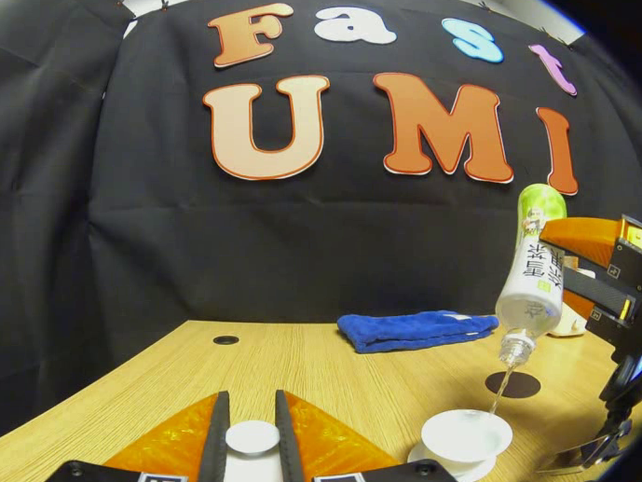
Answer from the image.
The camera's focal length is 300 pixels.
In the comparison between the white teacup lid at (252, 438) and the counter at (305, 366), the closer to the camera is the white teacup lid.
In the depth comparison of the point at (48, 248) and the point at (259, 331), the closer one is the point at (48, 248).
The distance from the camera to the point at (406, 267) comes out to 721 millimeters.
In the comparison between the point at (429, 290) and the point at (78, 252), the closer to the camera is the point at (78, 252).
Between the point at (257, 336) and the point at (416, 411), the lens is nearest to the point at (416, 411).
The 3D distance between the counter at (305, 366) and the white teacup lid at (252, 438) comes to 411 millimeters.
